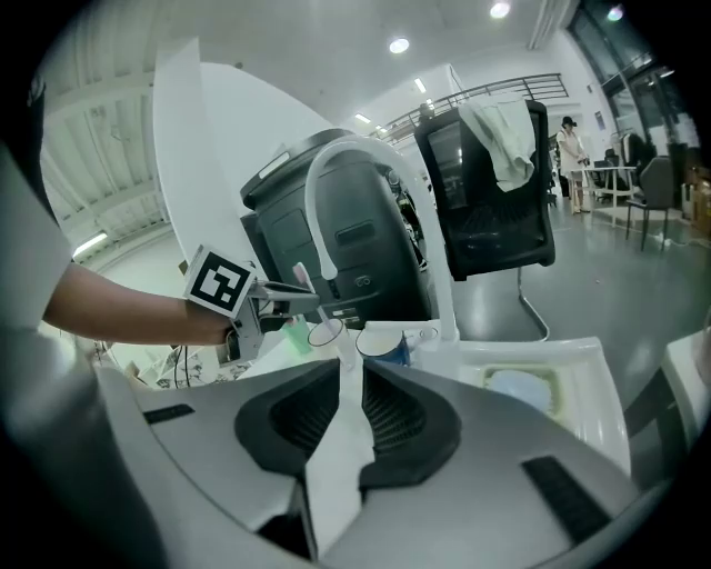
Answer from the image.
### What is the depth value of the surface at (479, 358) in meters?
0.209

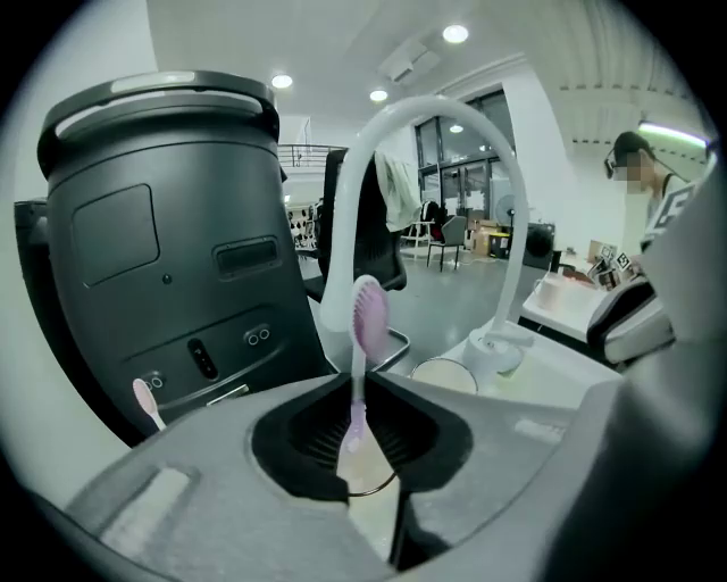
### What is the depth value of the surface at (435, 323) in meters?
1.272

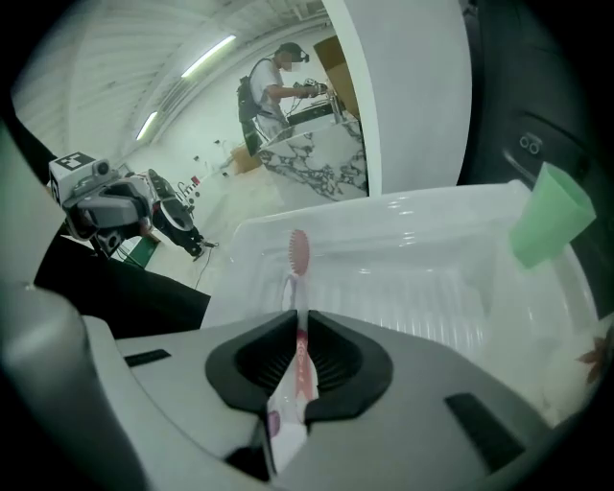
### What is the depth value of the surface at (242, 176) in meters?
2.809

